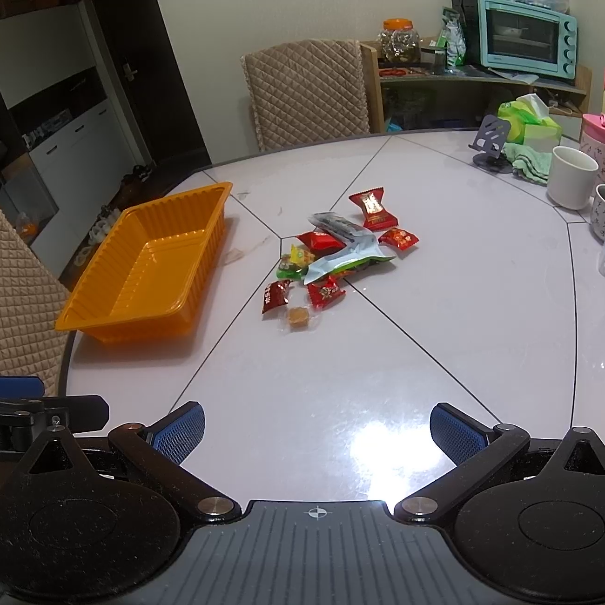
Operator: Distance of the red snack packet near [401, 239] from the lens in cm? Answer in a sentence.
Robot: The range from the camera to the red snack packet near [401, 239] is 41.9 cm.
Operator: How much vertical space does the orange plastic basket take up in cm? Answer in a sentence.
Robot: The orange plastic basket rises 6.9 cm from the table.
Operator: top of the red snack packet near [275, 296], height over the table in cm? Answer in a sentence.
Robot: Measured up from the table, the highest point of the red snack packet near [275, 296] is at 1.7 cm.
